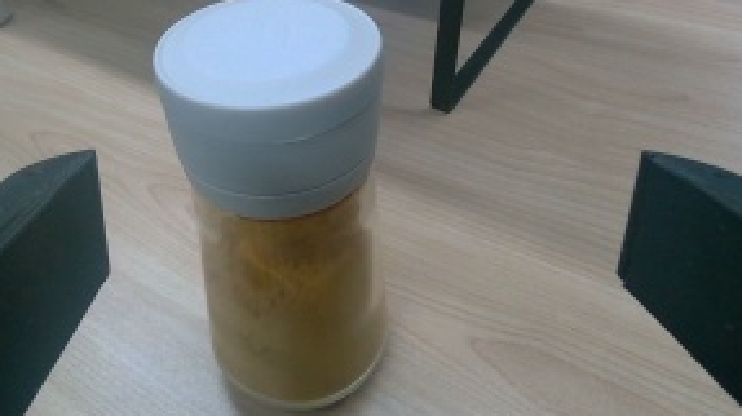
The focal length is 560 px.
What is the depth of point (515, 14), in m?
0.510
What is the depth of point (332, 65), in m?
0.156
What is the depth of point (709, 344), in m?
0.079
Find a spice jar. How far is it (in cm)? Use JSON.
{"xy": [270, 60], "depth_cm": 16.1}
